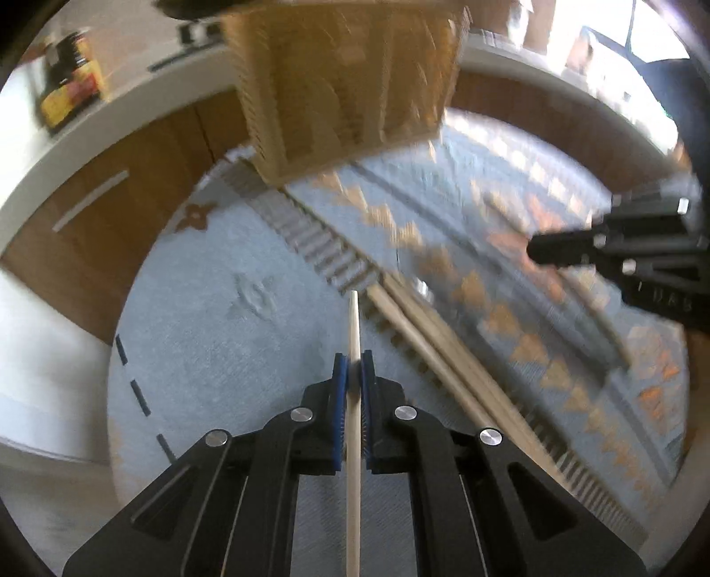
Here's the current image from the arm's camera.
In camera coordinates, point [383, 432] has a depth of 7.3 cm.
Going straight from point [356, 373] to point [492, 331] covers 8.7 cm.
The camera's distance to point [166, 387] comes out to 12.8 cm.
Of point [347, 175] and point [181, 246], the lower depth value goes to point [181, 246].
Of point [492, 331] and point [356, 373], the shallower in depth is point [356, 373].
Point [330, 290] has a depth from the camera of 15.9 cm.
As the crow flies, point [347, 175] to point [166, 387] is 20.1 cm.
